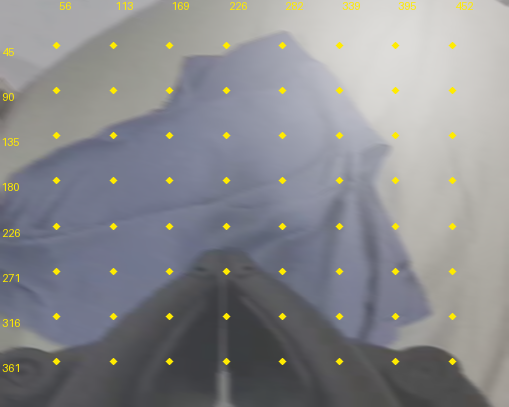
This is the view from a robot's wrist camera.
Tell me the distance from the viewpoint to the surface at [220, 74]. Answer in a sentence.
The range from the camera to the surface at [220, 74] is 36.4cm.
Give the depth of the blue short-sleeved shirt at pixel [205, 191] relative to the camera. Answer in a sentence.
The camera is separated from the blue short-sleeved shirt at pixel [205, 191] by 29.7cm.
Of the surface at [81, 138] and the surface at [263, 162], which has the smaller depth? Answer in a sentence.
Comparing the surface at [81, 138] and the surface at [263, 162], the smaller distance from the camera belongs to the surface at [263, 162].
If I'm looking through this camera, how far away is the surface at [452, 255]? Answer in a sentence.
From the look of it, the surface at [452, 255] is 19.4cm from the camera.
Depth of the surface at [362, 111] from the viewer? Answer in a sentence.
Looking through the camera, the surface at [362, 111] is about 28.0cm away.
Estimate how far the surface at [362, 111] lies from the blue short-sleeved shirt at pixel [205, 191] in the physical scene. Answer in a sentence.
The distance separating the blue short-sleeved shirt at pixel [205, 191] and the surface at [362, 111] is roughly 18.3cm.
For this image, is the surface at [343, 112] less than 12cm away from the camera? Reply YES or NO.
NO.
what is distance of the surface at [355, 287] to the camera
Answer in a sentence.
In this image, the depth of the surface at [355, 287] is roughly 20.1cm.
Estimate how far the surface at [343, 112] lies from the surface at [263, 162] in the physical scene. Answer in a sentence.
The surface at [263, 162] and the surface at [343, 112] sit about 9.5cm from each other.
